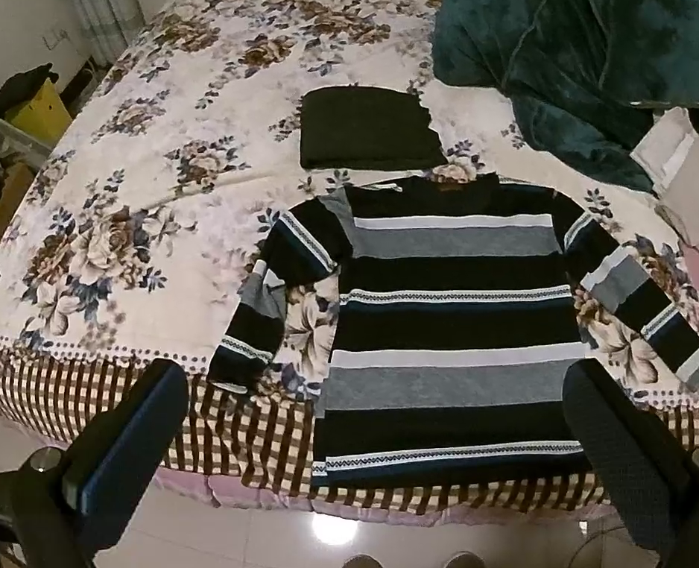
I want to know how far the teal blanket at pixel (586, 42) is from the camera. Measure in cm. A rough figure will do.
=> 91 centimetres
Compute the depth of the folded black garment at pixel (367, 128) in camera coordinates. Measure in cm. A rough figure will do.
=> 101 centimetres
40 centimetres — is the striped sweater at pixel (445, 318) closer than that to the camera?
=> No
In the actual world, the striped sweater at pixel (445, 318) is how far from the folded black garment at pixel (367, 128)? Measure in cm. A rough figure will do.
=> 48 centimetres
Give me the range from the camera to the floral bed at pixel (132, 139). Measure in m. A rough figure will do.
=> 1.09 metres
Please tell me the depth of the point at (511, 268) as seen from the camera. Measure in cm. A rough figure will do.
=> 83 centimetres
